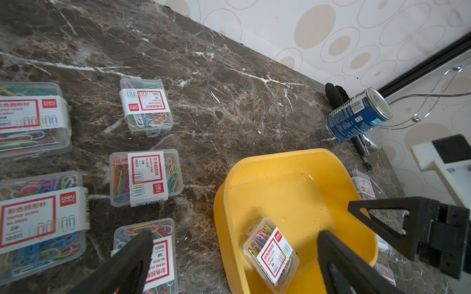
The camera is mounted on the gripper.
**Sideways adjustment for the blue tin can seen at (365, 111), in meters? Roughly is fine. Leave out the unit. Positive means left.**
-0.31

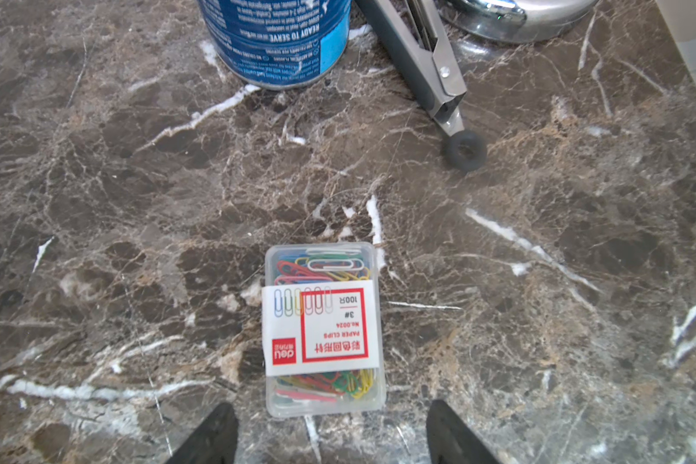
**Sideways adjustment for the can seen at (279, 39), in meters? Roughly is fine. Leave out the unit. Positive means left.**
0.03

